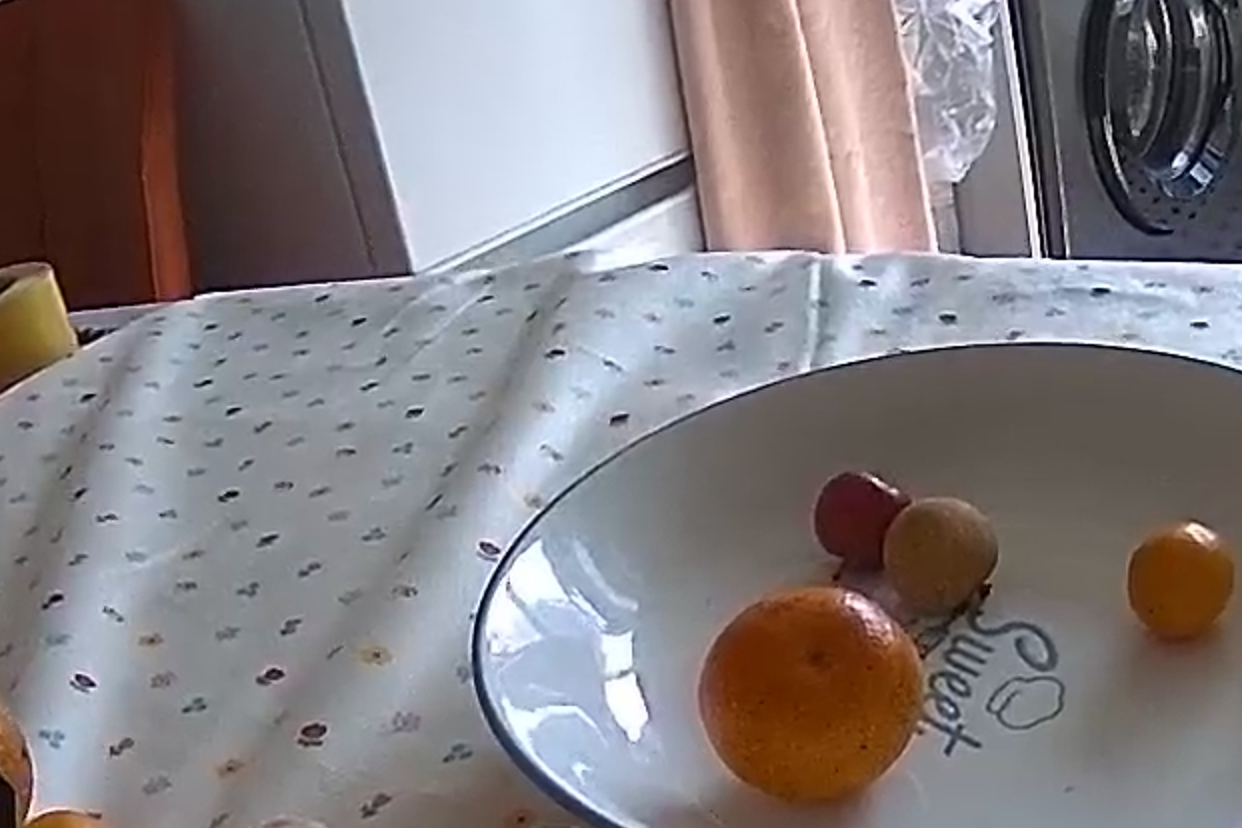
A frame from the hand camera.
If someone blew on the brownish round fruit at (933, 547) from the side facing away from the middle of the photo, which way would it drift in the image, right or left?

left

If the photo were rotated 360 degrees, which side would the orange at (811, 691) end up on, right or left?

right

